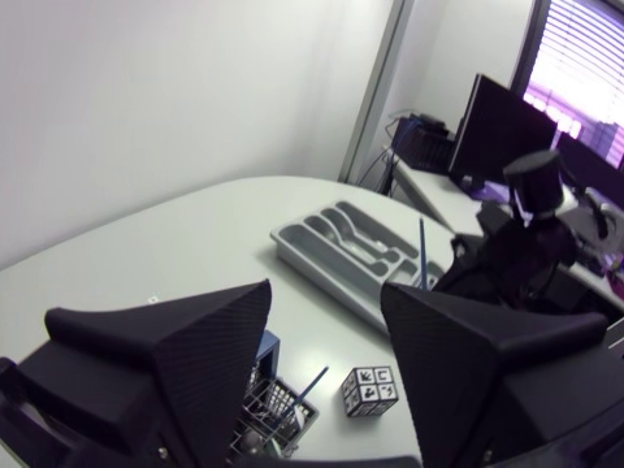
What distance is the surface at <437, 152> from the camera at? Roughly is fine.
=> ~132 cm
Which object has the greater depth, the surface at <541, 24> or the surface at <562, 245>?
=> the surface at <541, 24>
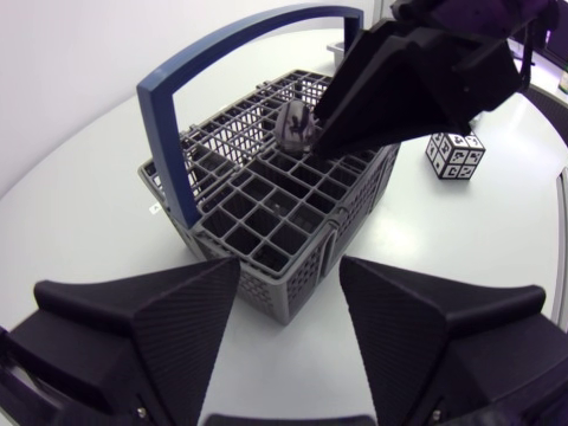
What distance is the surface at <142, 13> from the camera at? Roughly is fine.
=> ~42 cm
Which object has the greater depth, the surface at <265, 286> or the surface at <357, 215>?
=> the surface at <357, 215>
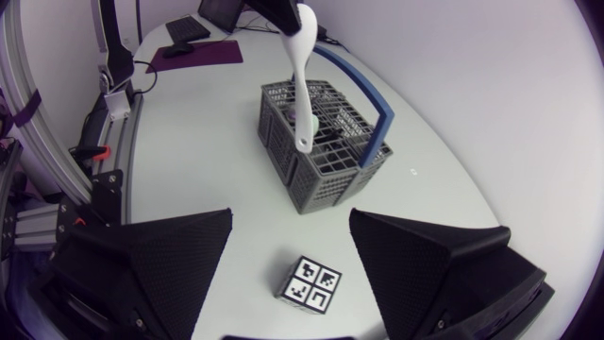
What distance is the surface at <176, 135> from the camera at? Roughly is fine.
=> ~41 cm
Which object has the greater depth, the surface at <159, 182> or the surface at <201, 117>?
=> the surface at <201, 117>
